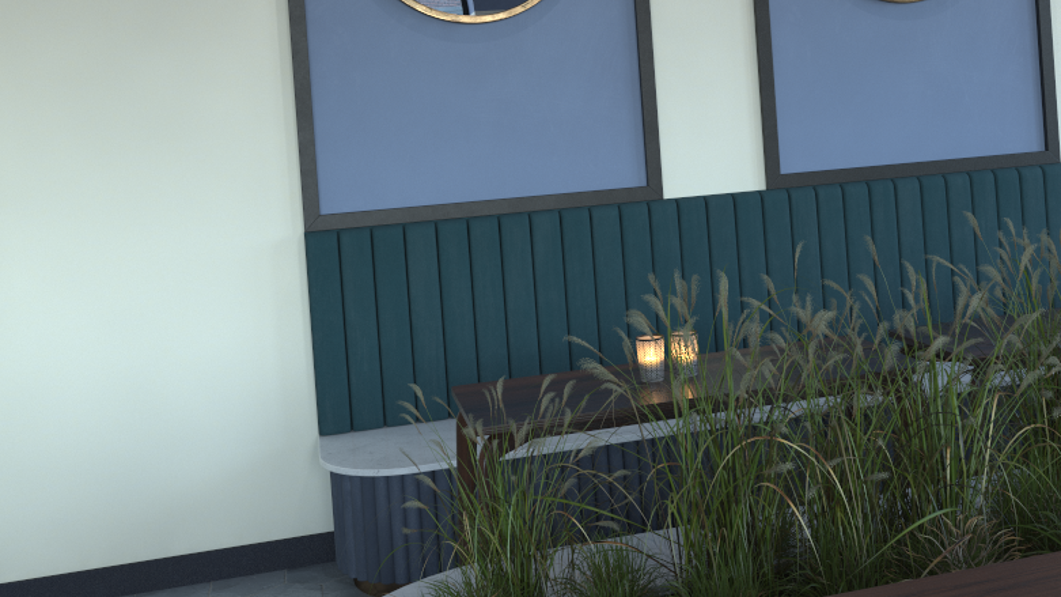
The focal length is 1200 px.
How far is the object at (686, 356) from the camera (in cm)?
333.4
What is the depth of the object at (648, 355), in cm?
330.2
